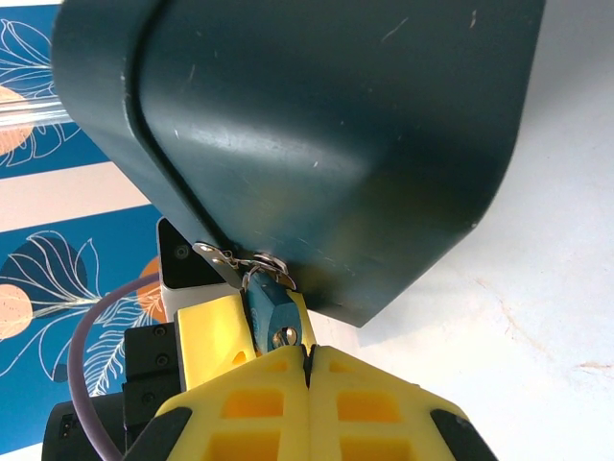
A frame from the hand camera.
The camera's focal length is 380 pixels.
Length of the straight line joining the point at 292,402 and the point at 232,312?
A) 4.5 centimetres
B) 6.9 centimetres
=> B
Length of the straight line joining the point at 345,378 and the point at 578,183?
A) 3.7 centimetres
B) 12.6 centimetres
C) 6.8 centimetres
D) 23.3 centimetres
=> B
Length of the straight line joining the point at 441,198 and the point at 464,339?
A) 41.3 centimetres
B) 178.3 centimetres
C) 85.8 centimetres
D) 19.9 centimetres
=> D
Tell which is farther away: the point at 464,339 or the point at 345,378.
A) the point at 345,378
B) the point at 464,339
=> B
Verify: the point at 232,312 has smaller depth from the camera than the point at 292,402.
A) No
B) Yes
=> A
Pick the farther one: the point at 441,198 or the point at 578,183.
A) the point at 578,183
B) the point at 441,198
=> A
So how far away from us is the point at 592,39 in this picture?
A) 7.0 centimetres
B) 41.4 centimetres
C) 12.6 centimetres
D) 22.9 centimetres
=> C
